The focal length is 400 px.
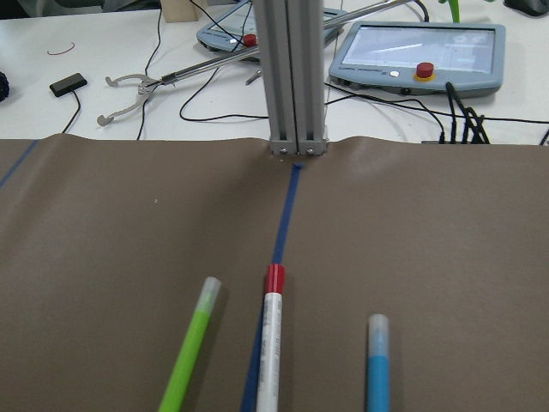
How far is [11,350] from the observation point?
1.164 feet

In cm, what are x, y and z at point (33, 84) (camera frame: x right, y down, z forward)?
(-57.4, -28.6, 94.1)

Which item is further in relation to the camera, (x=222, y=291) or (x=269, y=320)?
(x=222, y=291)

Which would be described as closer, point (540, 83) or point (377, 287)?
point (377, 287)

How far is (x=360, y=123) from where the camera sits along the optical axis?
693 millimetres

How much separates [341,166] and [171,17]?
80.3cm

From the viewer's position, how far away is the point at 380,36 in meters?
0.837

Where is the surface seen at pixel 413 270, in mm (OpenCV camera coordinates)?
(128, 61, 363)

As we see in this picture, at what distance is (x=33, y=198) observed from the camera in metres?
0.492

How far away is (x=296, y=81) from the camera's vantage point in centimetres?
41.0

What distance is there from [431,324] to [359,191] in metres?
0.160

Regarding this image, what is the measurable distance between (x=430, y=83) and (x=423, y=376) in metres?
0.536

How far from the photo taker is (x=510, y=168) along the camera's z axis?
1.426 ft

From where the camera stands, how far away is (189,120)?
761 mm

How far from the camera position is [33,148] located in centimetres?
56.7

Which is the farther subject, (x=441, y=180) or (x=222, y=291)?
(x=441, y=180)

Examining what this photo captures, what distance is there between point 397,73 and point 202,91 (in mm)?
391

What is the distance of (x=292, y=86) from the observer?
421mm

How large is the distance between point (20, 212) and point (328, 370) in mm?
406

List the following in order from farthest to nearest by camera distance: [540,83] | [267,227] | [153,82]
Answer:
[153,82] > [540,83] > [267,227]

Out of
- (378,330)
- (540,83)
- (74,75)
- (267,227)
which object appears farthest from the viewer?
(74,75)

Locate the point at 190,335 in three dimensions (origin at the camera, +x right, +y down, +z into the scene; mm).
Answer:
(-72, 111, 337)

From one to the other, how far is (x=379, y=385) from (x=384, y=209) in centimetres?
18.1
